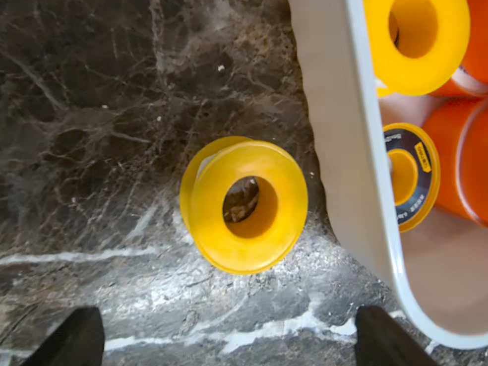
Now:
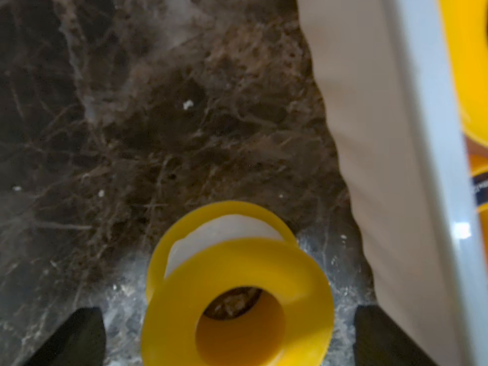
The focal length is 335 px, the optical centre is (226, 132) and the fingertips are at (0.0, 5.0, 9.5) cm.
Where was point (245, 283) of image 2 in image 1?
[256, 173]
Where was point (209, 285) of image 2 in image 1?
[235, 170]
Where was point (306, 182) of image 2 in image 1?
[290, 131]
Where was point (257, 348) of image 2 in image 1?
[259, 228]
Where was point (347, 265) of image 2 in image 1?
[313, 194]
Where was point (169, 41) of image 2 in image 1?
[214, 26]
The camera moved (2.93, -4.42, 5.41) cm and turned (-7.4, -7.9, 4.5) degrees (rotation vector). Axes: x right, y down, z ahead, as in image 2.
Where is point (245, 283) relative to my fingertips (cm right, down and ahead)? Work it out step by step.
In image 1: (256, 173)
Lens distortion: small
Without the rotation = (256, 173) rotated by (7.4, 7.9, -4.5) degrees = (305, 126)
Disparity in y = 126 - 283 = -157 px
Pixels from centre = 126 - 132 = -6 px
Depth = (focal length × move down - pixels from centre × move ahead) / disparity = (335 × (-4.42) - (-6) × 5.41) / (-157) = (-1480.7 - (-32.46)) / (-157) = -1448.24 / (-157) = 9.2 cm
Right of the camera ≈ 0.5 cm
Down from the camera ≈ 3.9 cm
From the fingertips = (right, down, depth) - fingertips = (0.5, 3.9, 9.2) - (0.0, 5.0, 9.5) = (0.5, -1.1, -0.3) cm
Would the fingertips close on that exact spot? maybe
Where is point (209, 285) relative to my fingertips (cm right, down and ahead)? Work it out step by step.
In image 1: (235, 170)
Lens distortion: small
Without the rotation = (235, 170) rotated by (7.4, 7.9, -4.5) degrees = (283, 124)
Disparity in y = 124 - 285 = -161 px
Pixels from centre = 124 - 132 = -8 px
Depth = (focal length × move down - pixels from centre × move ahead) / disparity = (335 × (-4.42) - (-8) × 5.41) / (-161) = (-1480.7 - (-43.28)) / (-161) = -1437.42 / (-161) = 8.9 cm
Right of the camera ≈ -0.5 cm
Down from the camera ≈ 3.8 cm
From the fingertips = (right, down, depth) - fingertips = (-0.5, 3.8, 8.9) - (0.0, 5.0, 9.5) = (-0.5, -1.2, -0.6) cm
Would the fingertips close on that exact spot? maybe
